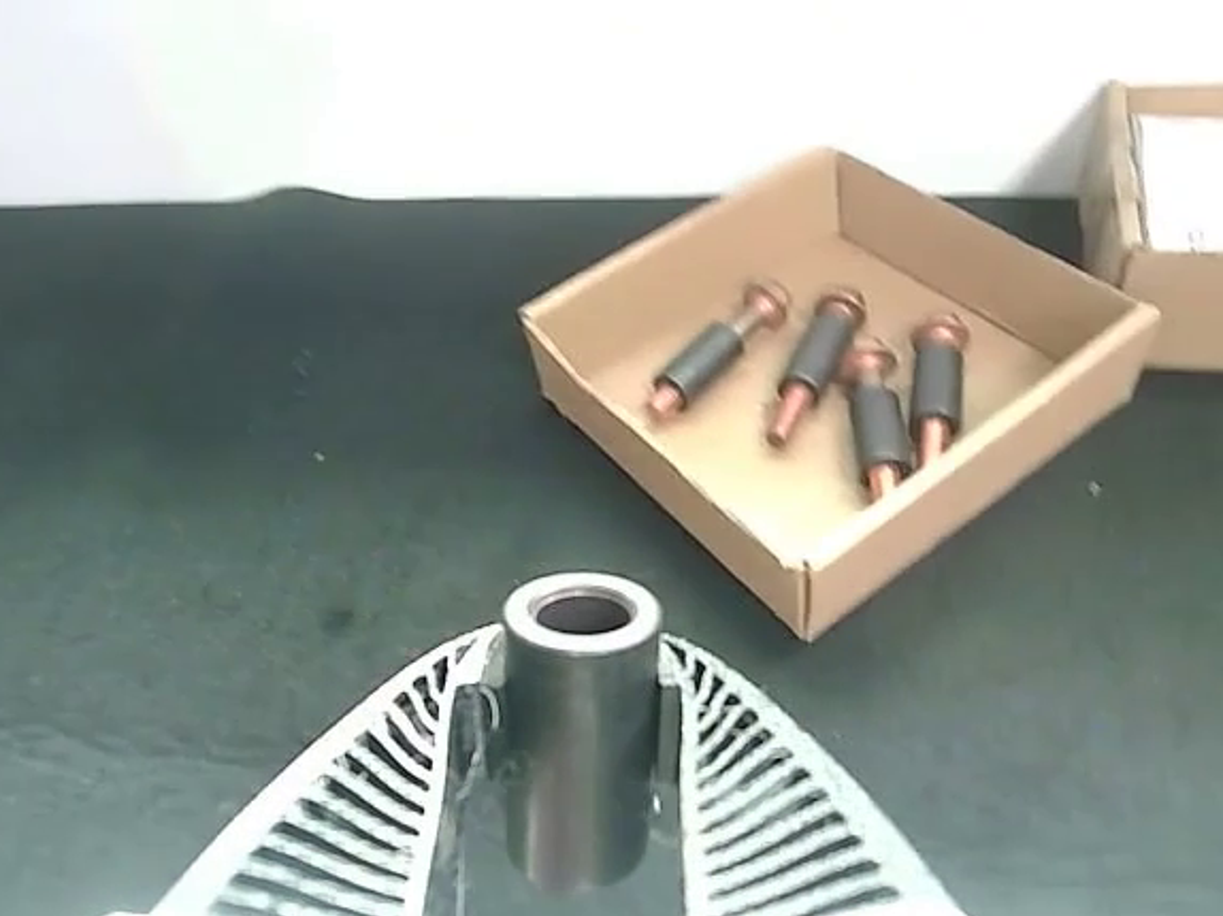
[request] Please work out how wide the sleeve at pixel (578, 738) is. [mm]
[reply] 20
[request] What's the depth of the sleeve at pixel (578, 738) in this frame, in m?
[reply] 0.119
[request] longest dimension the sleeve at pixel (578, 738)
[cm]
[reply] 4.3
